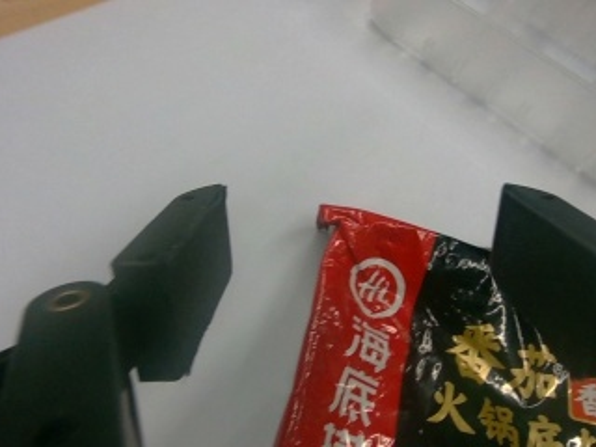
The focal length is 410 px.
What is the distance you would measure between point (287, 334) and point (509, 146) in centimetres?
18.8

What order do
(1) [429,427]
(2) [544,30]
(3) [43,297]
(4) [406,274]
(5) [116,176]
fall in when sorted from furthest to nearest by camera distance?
1. (2) [544,30]
2. (5) [116,176]
3. (4) [406,274]
4. (1) [429,427]
5. (3) [43,297]

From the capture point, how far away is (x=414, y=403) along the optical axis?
0.15m

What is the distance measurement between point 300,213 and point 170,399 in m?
0.10

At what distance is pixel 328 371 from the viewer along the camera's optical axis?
14.5 cm

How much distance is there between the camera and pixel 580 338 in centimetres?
7.4

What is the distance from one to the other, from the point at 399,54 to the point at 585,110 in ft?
0.42

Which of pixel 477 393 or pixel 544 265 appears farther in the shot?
pixel 477 393

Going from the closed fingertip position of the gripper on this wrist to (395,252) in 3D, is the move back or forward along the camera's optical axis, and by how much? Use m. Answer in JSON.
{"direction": "forward", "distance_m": 0.064}

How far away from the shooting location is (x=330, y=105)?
0.817ft

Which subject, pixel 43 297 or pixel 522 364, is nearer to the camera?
pixel 43 297

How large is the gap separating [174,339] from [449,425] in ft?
0.38

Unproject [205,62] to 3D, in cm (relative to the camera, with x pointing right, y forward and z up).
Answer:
(-5.6, 25.5, 10.0)

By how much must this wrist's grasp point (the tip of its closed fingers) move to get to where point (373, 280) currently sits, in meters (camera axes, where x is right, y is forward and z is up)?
(0.017, 0.060, -0.028)

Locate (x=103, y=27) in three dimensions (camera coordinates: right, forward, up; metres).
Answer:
(-0.119, 0.261, 0.122)

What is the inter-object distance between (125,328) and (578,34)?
0.38m

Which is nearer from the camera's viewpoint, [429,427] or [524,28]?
[429,427]

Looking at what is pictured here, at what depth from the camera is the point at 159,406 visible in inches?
6.17

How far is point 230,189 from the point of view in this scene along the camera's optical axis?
8.26 inches

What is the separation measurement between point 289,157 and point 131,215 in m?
0.09

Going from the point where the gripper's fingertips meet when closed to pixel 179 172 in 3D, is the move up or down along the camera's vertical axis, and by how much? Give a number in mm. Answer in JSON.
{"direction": "up", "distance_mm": 21}

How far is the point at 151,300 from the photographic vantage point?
76 mm

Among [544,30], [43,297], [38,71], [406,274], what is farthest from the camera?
[544,30]

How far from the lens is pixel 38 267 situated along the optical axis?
0.18m

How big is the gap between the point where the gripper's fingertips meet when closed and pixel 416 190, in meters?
0.13

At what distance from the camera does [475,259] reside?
0.556 feet

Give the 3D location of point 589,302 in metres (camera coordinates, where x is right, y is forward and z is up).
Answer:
(0.055, 0.071, -0.015)
